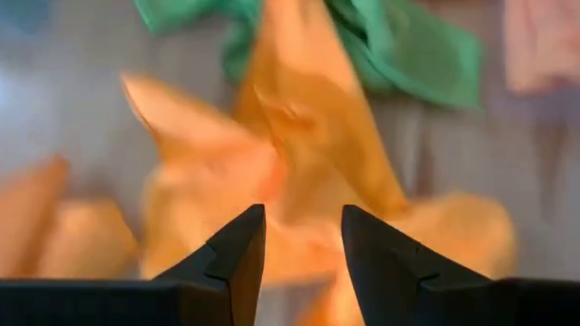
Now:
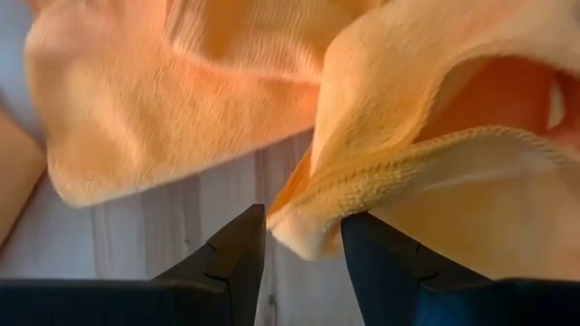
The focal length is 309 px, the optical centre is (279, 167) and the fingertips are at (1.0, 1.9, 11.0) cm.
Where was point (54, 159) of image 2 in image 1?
[144, 256]
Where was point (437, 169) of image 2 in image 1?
out of view
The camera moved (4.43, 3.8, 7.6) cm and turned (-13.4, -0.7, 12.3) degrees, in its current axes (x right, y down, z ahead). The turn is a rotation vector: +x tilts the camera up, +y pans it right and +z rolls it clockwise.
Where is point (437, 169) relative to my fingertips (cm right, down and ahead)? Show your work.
In image 1: out of view, so can't triangulate
Estimated depth ≈ 9.8 cm
Right of the camera = (x - centre x) × depth / focal length = (437 - 279) × 9.8 / 309 = 5.0 cm
Down from the camera = (y - centre y) × depth / focal length = (169 - 167) × 9.8 / 309 = 0.1 cm
From the fingertips = (right, down, depth) - fingertips = (5.0, 0.1, 9.8) - (1.0, 1.9, 11.0) = (4.0, -1.8, -1.2) cm
Between the fingers? no
